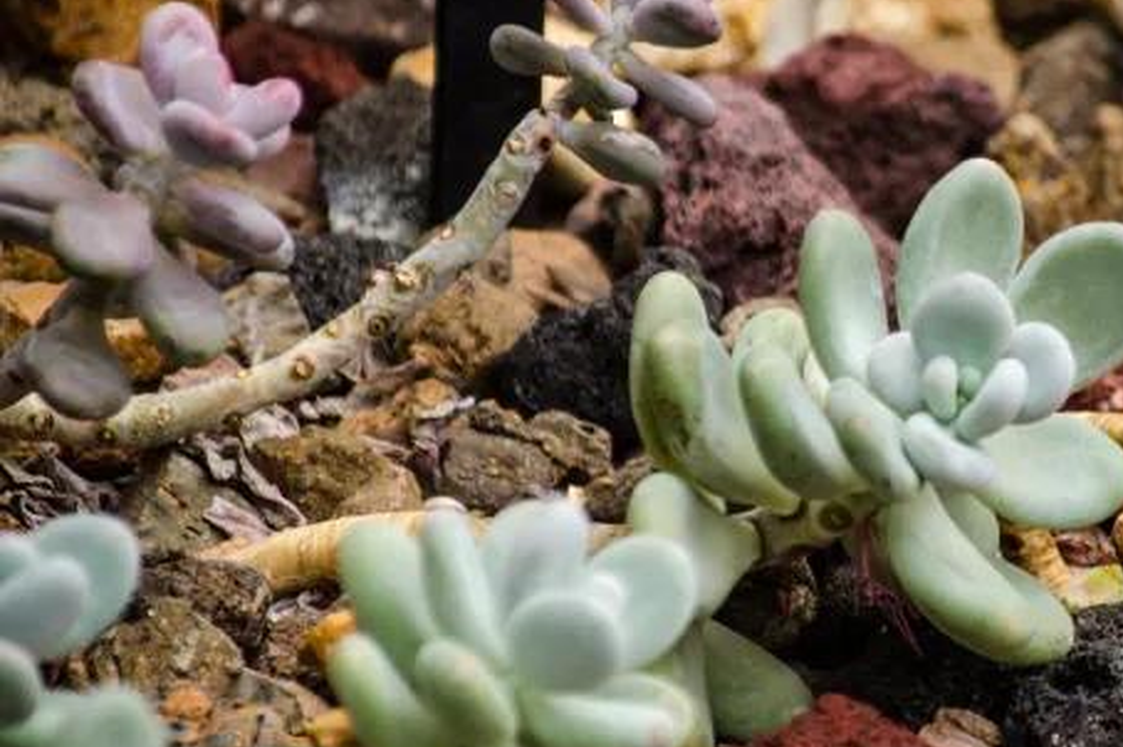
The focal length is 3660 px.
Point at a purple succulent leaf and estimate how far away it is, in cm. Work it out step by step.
Location: (72, 362)
Endpoints: (48, 312), (105, 416)
Apparent size = sqrt((105 - 48)^2 + (416 - 312)^2) = 119 px
Real size: about 1.6 cm
Distance from the camera = focal length * real size / apparent size = 3660 * 1.6 / 119 = 49.2 cm
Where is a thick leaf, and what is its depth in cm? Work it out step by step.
Location: (1092, 293)
Endpoints: (1064, 231), (1121, 359)
Apparent size = sqrt((1121 - 1064)^2 + (359 - 231)^2) = 140 px
Real size: about 2.0 cm
Distance from the camera = focal length * real size / apparent size = 3660 * 2.0 / 140 = 52.3 cm
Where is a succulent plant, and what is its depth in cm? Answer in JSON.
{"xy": [913, 401], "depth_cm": 49.5}
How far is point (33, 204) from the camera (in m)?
0.494
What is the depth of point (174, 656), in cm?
50.5
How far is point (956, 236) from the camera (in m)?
0.513
